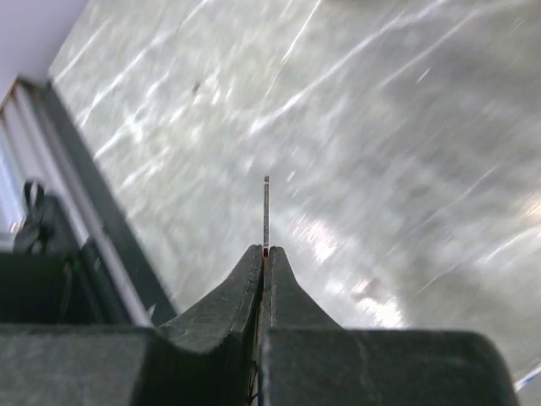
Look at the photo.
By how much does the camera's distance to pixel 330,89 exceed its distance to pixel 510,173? That's about 0.064 m.
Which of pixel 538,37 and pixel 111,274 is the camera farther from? The more distant is pixel 111,274.
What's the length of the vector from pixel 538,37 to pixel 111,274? roughly 0.312 m
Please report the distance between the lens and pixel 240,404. Close to 0.061 m.
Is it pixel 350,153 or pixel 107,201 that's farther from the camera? The farther one is pixel 107,201.
